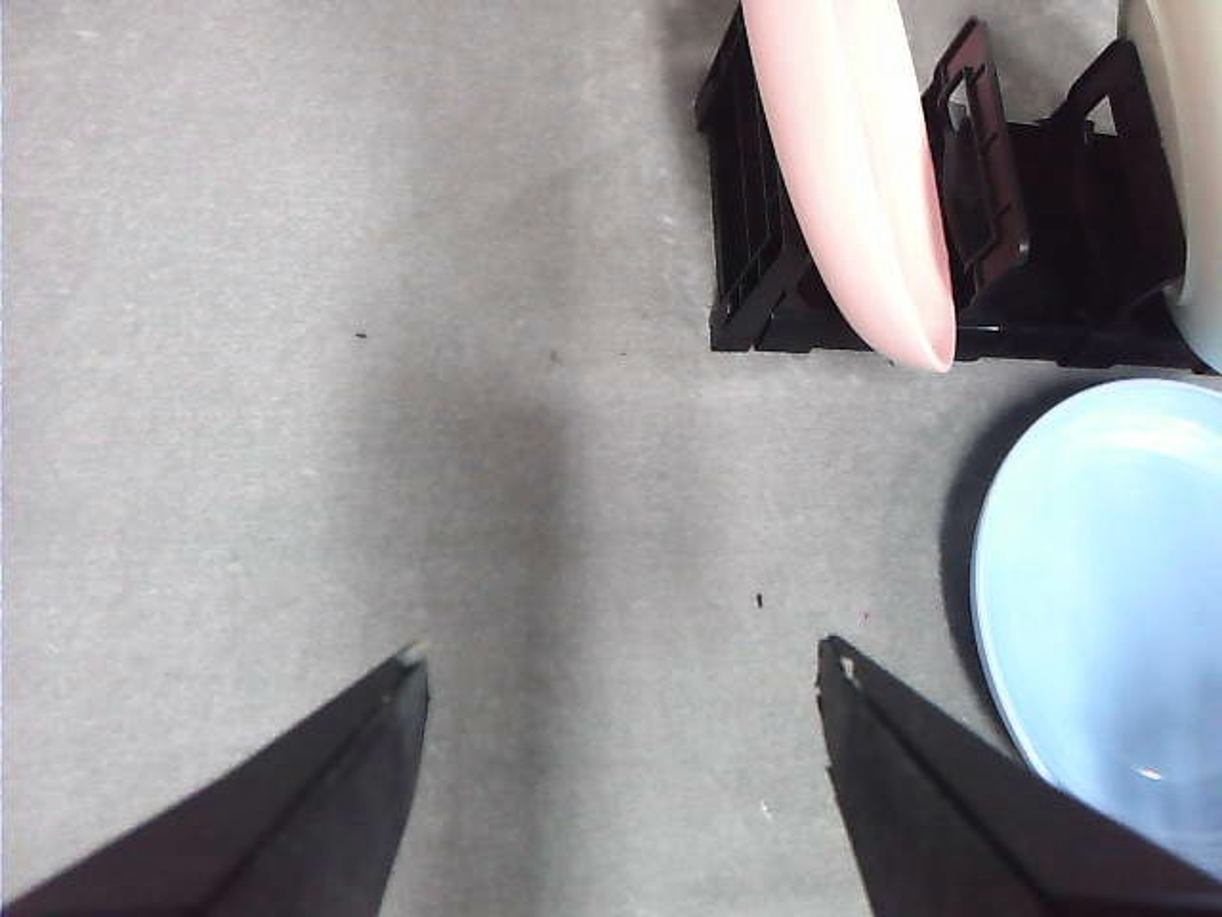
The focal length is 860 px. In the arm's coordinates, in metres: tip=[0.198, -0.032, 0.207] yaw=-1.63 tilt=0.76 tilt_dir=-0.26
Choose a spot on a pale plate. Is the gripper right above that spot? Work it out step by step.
Pale plate: pixel (1188, 170)
Going straight down, the gripper lands at: (526, 752)
Error right in the image ≈ 0.201 m
Error up in the image ≈ 0.177 m
Image right, in the arm's axes = (cos(yaw), sin(yaw)) = (cos(-1.63), sin(-1.63)) = (-0.059, -0.998)
Image up, in the arm's axes = (-sin(yaw), cos(yaw)) = (0.998, -0.059)
Move = error right × image right + error up × image up = 0.201 × (-0.059, -0.998) + 0.177 × (0.998, -0.059) = (0.165, -0.211) m
Goal = tip + move = (0.198, -0.032) + (0.165, -0.211) = (0.363, -0.243) m
Length of the move = √(0.165² + (-0.211)²) = 0.268 m
Lined up (within 0.02 m)? 0.268 ≥ 0.02, so no
